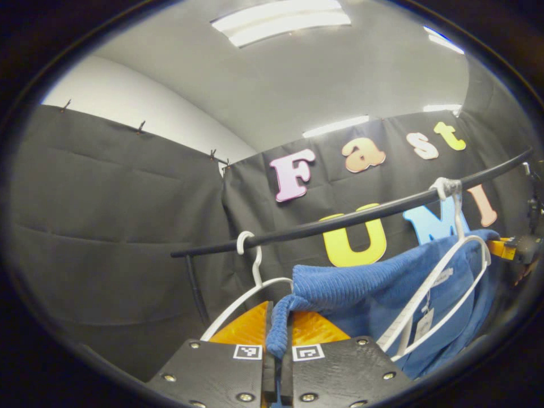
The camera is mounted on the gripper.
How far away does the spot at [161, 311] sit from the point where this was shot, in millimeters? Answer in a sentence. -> From where the picture was taken, the spot at [161, 311] is about 529 mm away.
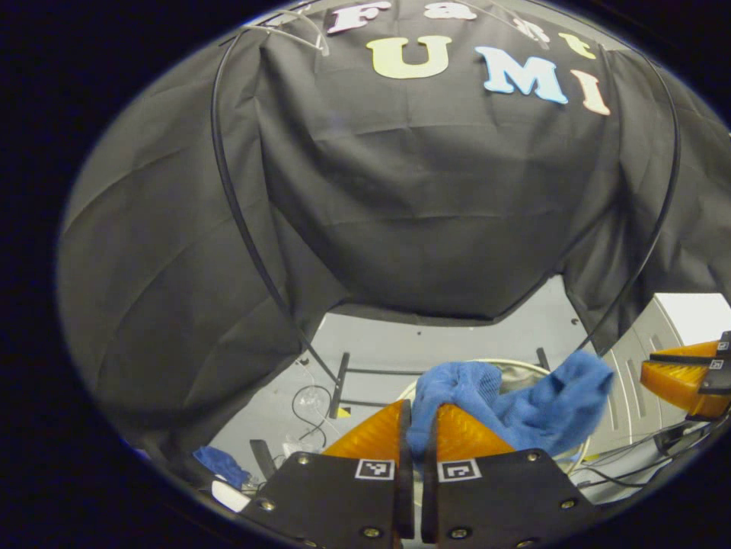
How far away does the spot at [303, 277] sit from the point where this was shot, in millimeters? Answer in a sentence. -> From where the picture was taken, the spot at [303, 277] is about 1105 mm away.
